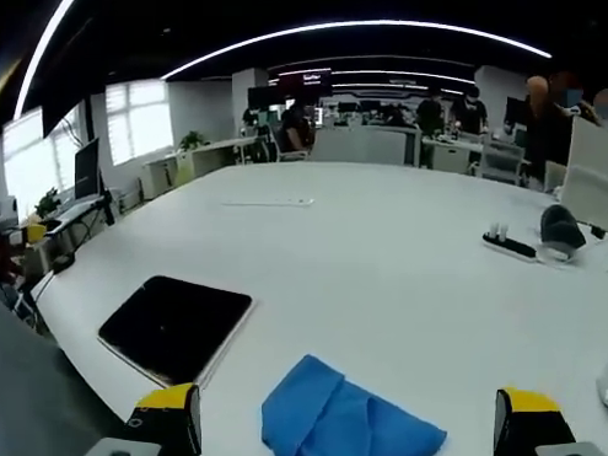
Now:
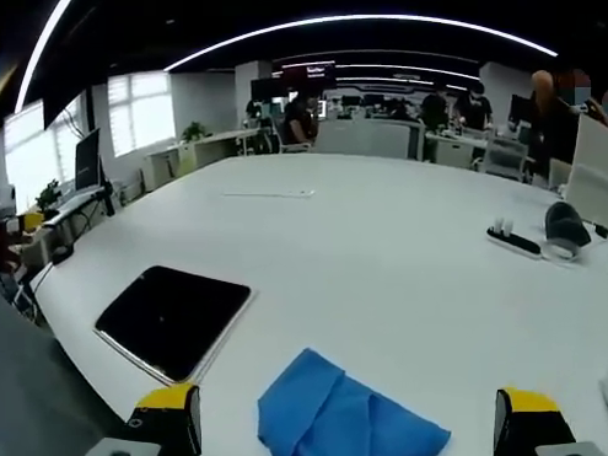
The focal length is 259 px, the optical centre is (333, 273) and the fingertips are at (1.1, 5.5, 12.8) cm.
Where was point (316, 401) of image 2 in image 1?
[317, 404]
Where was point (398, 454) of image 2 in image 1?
[397, 454]
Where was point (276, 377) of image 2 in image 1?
[279, 383]
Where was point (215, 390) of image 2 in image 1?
[219, 396]
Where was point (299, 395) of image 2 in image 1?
[300, 399]
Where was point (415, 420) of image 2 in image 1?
[414, 422]
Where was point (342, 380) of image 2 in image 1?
[341, 384]
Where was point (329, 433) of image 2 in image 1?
[330, 435]
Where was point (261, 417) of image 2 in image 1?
[264, 421]
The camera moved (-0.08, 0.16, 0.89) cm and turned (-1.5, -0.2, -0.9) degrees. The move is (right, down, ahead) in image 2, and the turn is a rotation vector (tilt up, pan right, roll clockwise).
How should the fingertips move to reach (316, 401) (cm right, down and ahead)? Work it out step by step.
In image 1: (317, 404)
Lens distortion: too large to triangulate
Depth by eye ≈ 18.6 cm
Right of the camera ≈ -1.3 cm
Down from the camera ≈ 10.0 cm
From the fingertips = (right, down, depth) - fingertips = (-1.3, 10.0, 18.6) - (1.1, 5.5, 12.8) = (-2.4, 4.5, 5.8) cm
Between the fingers? no
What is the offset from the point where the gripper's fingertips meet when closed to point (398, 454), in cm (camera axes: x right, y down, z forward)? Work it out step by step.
In image 1: (397, 454)
Lens distortion: too large to triangulate
Depth by eye ≈ 14.7 cm
Right of the camera ≈ 4.6 cm
Down from the camera ≈ 12.8 cm
From the fingertips = (right, down, depth) - fingertips = (4.6, 12.8, 14.7) - (1.1, 5.5, 12.8) = (3.5, 7.3, 1.9) cm
Between the fingers? no
